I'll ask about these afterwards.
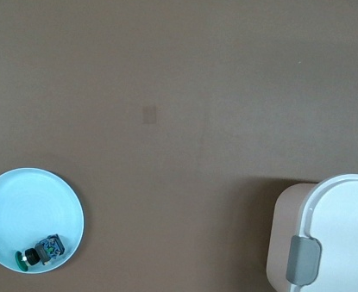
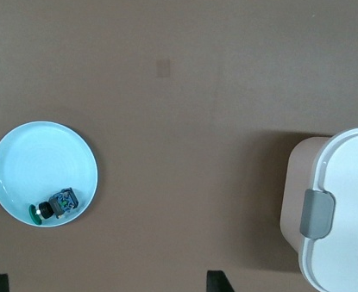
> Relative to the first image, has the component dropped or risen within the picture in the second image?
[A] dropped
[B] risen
[B]
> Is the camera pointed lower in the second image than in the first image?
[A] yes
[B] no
[A]
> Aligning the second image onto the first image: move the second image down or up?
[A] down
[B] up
[A]
